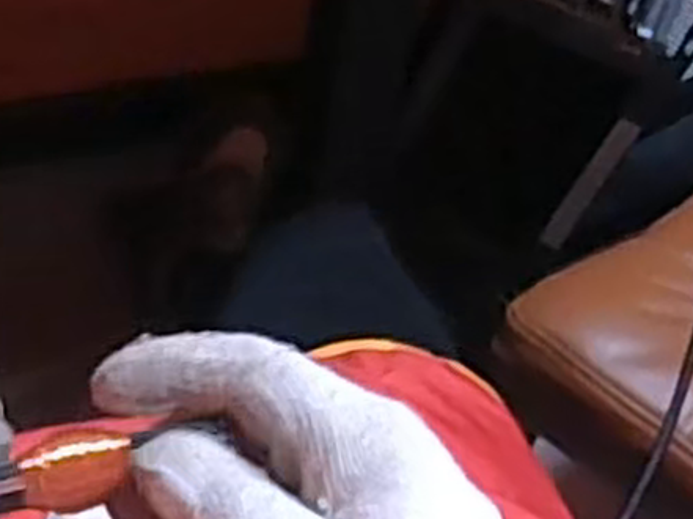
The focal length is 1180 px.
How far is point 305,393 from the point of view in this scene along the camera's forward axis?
0.344m

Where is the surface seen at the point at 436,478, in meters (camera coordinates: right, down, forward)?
(0.024, 0.060, 0.344)

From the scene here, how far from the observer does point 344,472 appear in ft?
1.101

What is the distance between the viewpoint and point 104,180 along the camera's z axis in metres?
1.287

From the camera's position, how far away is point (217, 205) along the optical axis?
1.193 meters

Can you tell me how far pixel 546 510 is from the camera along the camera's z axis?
63.0 cm

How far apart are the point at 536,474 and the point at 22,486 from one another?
1.200 feet

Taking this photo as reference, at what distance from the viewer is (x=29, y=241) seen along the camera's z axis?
4.202ft

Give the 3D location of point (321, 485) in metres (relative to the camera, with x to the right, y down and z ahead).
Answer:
(-0.008, 0.062, 0.339)

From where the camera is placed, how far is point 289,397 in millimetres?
342

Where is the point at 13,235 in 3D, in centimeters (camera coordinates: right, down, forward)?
(-36.2, -2.6, 127.1)

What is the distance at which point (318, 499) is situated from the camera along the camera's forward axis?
34.0 cm

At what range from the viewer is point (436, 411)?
0.635 metres

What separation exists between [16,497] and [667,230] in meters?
0.634

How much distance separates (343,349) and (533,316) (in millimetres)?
210
